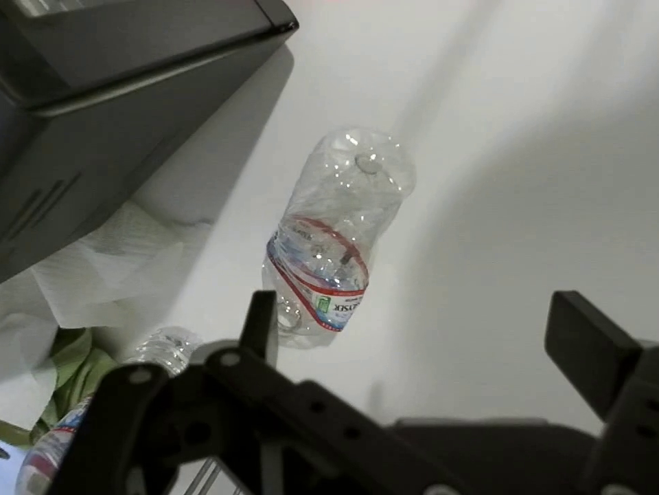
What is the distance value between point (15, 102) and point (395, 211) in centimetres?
24.4

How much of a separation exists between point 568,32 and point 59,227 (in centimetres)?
29.7

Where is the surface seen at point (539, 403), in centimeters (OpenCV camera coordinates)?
(15.6, 11.6, 37.7)

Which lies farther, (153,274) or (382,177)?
(153,274)

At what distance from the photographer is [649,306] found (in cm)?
32.0

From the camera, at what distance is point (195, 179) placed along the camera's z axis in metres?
0.38

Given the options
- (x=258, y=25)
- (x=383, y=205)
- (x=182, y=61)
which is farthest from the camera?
(x=383, y=205)

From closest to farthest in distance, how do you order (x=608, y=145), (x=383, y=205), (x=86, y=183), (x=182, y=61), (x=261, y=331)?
(x=261, y=331) < (x=182, y=61) < (x=86, y=183) < (x=608, y=145) < (x=383, y=205)

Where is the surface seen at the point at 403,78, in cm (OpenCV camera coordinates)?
(4.4, -10.1, 30.3)

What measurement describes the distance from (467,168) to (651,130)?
0.320ft

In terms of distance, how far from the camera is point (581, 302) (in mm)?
148

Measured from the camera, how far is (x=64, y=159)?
0.18 meters

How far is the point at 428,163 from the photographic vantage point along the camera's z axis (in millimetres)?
322

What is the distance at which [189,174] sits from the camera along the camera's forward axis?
1.239ft

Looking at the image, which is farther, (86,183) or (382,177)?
(382,177)

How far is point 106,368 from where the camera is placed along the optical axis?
469 mm

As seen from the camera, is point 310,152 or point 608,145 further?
point 310,152

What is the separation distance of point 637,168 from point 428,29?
141mm

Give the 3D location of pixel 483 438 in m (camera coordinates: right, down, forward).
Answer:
(0.028, 0.035, 0.093)

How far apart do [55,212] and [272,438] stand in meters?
0.20

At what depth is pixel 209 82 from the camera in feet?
0.80

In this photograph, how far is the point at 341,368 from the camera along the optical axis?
1.373 ft

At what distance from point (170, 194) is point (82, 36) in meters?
0.24
